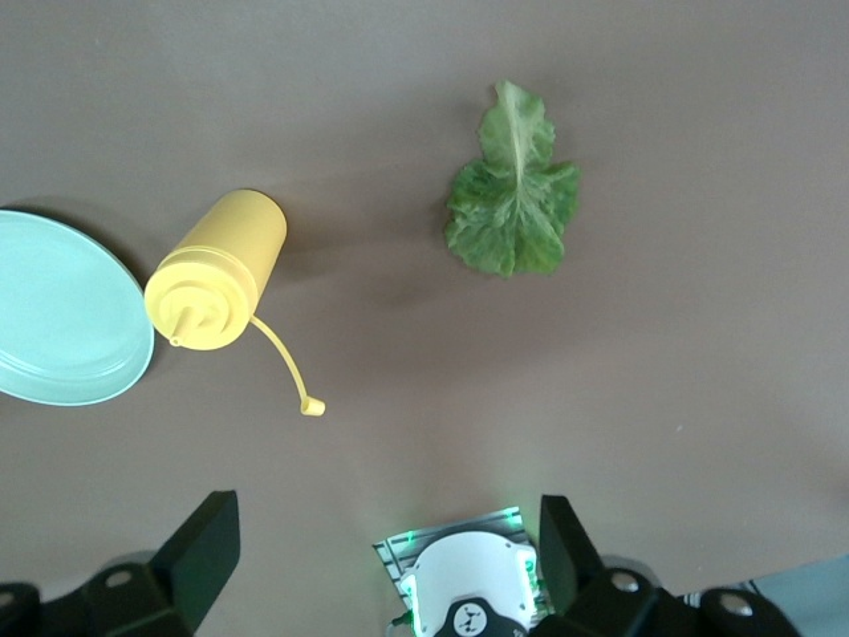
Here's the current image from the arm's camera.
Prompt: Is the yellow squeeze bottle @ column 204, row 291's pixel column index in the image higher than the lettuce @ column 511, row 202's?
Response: no

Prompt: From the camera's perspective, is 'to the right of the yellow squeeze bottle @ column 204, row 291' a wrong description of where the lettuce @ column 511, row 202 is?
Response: no

